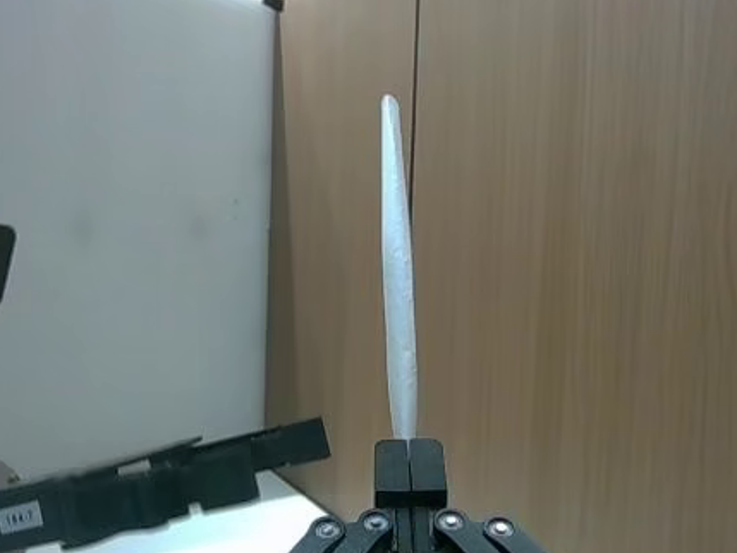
Seen from the camera, the surface at (208, 309) lies at a depth of ninety-two centimetres.
Seen from the camera, the surface at (179, 170) lies at a depth of eighty-nine centimetres.
Seen from the camera, the surface at (600, 450) lies at a depth of forty-seven centimetres.
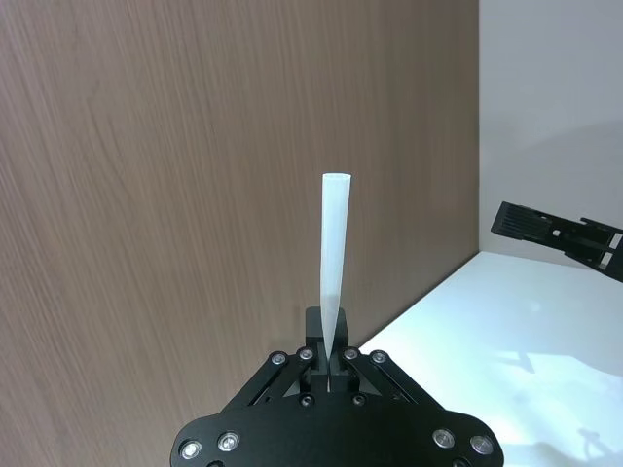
Seen from the camera, the surface at (141, 121) lies at a depth of thirty-one centimetres.
Seen from the camera, the surface at (478, 301) lies at a depth of sixty-five centimetres.
Seen from the camera, the surface at (505, 82) lies at a depth of sixty-six centimetres.
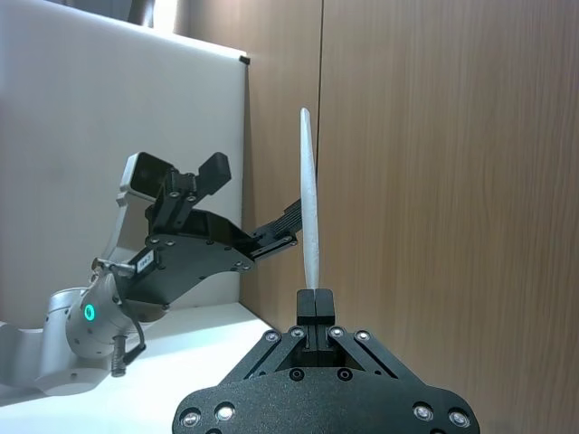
Seen from the camera, the surface at (300, 36) lies at a depth of seventy centimetres.
Seen from the camera, the surface at (147, 172) lies at a depth of thirty-four centimetres.
Seen from the camera, the surface at (249, 23) lies at a depth of ninety-one centimetres.
